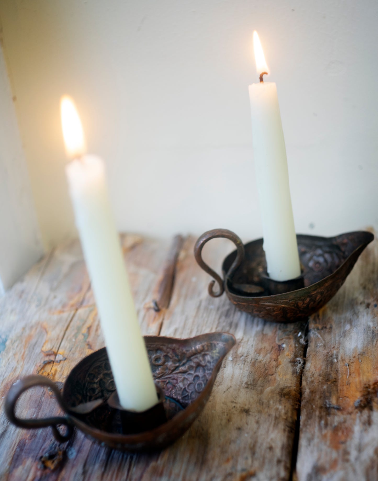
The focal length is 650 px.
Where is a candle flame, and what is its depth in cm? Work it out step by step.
Pixel: (72, 129)
Edges: (65, 95), (77, 157)
Size in pixels = √((77 - 65)² + (157 - 95)²) = 63 px
Actual size ≈ 3.4 cm
Distance = focal length · actual size / size in pixels = 650 · 3.4 / 63 = 35.1 cm
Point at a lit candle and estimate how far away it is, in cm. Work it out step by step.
Pixel: (106, 267)
Edges: (65, 96), (140, 409)
Size in pixels = √((140 - 65)² + (409 - 96)²) = 322 px
Actual size ≈ 17.7 cm
Distance = focal length · actual size / size in pixels = 650 · 17.7 / 322 = 35.7 cm
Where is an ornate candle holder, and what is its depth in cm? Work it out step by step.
Pixel: (103, 405)
Edges: (13, 423), (232, 346)
Size in pixels = √((232 - 13)² + (423 - 346)²) = 232 px
Actual size ≈ 14.8 cm
Distance = focal length · actual size / size in pixels = 650 · 14.8 / 232 = 41.5 cm
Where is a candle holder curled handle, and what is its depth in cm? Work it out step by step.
Pixel: (38, 421)
Edges: (12, 385), (71, 436)
Size in pixels = √((71 - 12)² + (436 - 385)²) = 78 px
Actual size ≈ 4.3 cm
Distance = focal length · actual size / size in pixels = 650 · 4.3 / 78 = 35.8 cm
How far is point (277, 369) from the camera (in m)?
0.46
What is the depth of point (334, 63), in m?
0.54
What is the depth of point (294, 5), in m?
0.53
